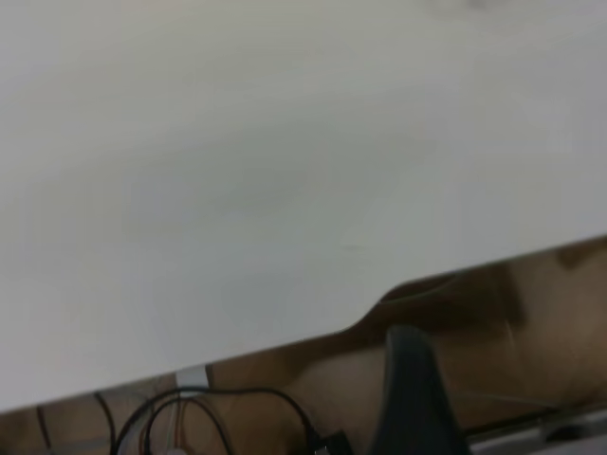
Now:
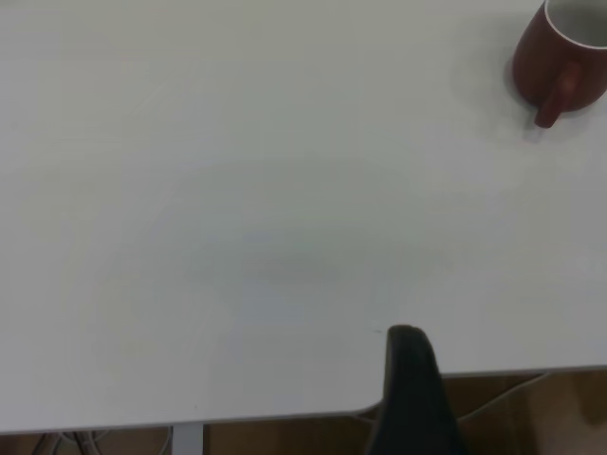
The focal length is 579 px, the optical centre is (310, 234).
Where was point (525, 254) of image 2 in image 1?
[486, 137]
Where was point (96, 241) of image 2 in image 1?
[30, 206]
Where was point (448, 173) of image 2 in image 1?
[395, 62]
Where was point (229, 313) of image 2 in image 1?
[190, 257]
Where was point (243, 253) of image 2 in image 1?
[192, 191]
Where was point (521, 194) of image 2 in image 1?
[474, 71]
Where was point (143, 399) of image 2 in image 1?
[122, 361]
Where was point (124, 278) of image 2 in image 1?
[71, 241]
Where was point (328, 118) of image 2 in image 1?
[255, 20]
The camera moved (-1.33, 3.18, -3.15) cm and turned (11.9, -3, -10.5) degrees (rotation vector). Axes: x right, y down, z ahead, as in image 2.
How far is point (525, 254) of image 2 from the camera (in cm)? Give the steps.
Match in image 1: (486, 137)
Lens distortion: small
Corrected for the turn = (486, 137) rotated by (-11.9, 3, 10.5) degrees = (522, 294)
Disparity in y = 294 - 254 = 40 px
Pixels from centre = 294 - 234 = 60 px
Depth = (focal length * move down - pixels from centre * move ahead) / disparity = (579 * 3.18 - 60 * (-3.15)) / 40 = (1841.22 - (-189)) / 40 = 2030.22 / 40 = 50.8 cm
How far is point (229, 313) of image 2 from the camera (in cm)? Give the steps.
Match in image 1: (190, 257)
Lens distortion: small
Corrected for the turn = (190, 257) rotated by (-11.9, 3, 10.5) degrees = (205, 359)
Disparity in y = 359 - 313 = 46 px
Pixels from centre = 359 - 234 = 125 px
Depth = (focal length * move down - pixels from centre * move ahead) / disparity = (579 * 3.18 - 125 * (-3.15)) / 46 = (1841.22 - (-393.75)) / 46 = 2234.97 / 46 = 48.6 cm
